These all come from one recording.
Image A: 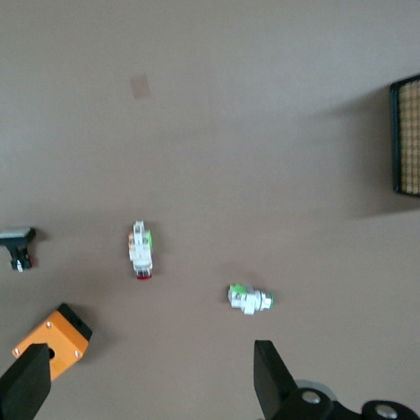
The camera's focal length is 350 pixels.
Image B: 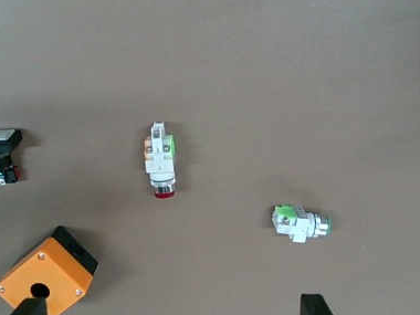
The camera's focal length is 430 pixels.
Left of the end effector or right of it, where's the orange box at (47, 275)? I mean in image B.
Left
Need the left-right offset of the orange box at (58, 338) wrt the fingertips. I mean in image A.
Left 155 millimetres
